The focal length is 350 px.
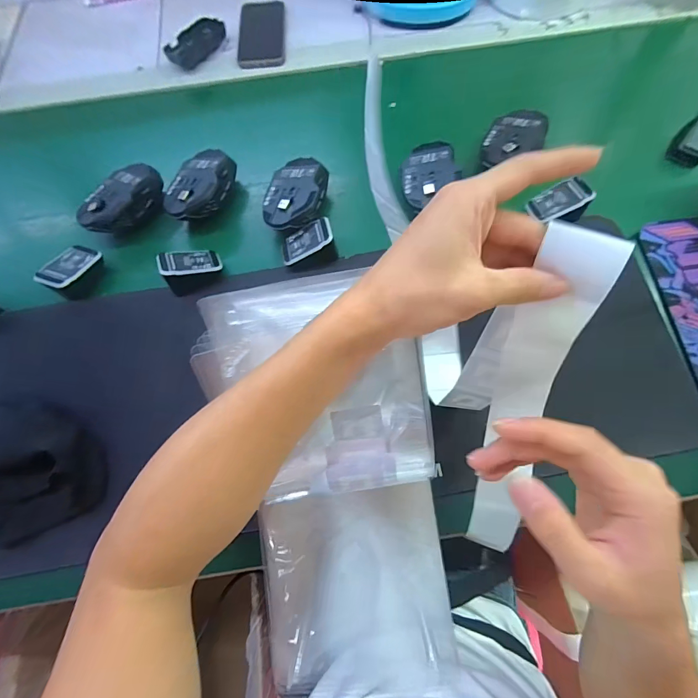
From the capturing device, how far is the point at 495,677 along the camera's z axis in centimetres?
33.6

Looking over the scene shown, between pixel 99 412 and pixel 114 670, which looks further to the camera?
pixel 99 412

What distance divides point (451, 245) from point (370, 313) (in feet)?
0.181

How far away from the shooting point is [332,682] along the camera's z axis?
0.356 m

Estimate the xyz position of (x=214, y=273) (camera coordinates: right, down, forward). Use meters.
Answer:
(-0.168, -0.094, 0.448)

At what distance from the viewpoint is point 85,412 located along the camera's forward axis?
0.389m

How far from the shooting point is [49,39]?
2.057 ft

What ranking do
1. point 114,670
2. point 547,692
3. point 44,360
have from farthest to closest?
point 44,360, point 547,692, point 114,670

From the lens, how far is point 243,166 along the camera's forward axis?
761 mm

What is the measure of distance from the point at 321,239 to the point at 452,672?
461 millimetres

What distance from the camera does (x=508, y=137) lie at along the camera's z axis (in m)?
0.474

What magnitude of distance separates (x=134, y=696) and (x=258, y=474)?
12.2 cm

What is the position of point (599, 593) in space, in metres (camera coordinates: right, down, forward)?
(0.129, 0.125, 0.177)

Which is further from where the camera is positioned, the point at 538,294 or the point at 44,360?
the point at 44,360

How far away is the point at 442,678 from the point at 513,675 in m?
0.090

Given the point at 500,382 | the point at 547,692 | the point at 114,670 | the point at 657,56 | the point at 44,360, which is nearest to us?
the point at 114,670

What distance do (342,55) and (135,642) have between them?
0.786 m

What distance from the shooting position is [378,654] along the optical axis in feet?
1.135

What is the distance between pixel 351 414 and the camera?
28.5 centimetres

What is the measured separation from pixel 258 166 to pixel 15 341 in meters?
0.565

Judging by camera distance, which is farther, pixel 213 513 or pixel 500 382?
pixel 500 382

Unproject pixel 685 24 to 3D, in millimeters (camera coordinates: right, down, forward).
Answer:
(569, -548, 593)

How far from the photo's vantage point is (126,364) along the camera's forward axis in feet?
1.450
